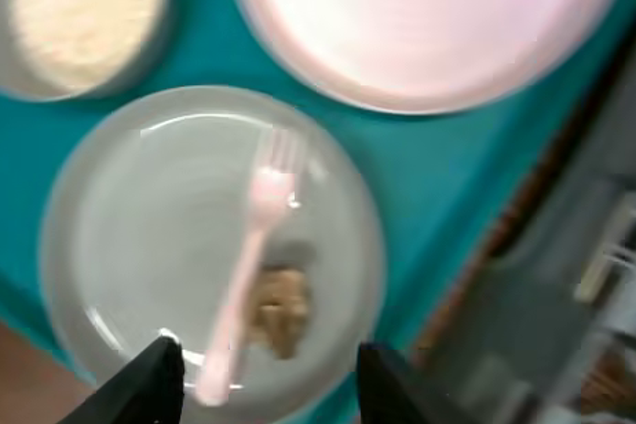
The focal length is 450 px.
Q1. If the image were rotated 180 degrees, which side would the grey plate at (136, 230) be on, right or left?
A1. right

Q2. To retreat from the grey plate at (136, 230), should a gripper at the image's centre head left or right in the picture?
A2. right

